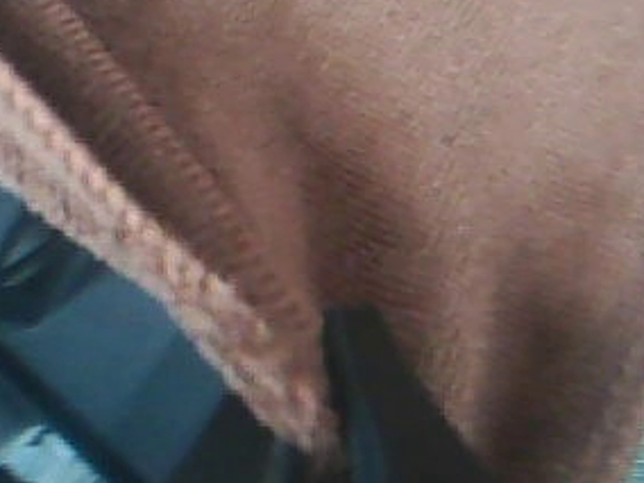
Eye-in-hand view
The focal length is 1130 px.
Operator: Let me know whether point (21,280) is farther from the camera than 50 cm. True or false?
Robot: False
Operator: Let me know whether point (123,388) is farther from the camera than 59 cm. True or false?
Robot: False
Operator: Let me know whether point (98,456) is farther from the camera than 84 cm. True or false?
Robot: False
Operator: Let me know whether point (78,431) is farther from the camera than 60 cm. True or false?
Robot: False
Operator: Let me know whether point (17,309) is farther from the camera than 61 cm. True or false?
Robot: False
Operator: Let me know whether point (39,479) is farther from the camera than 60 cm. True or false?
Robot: False
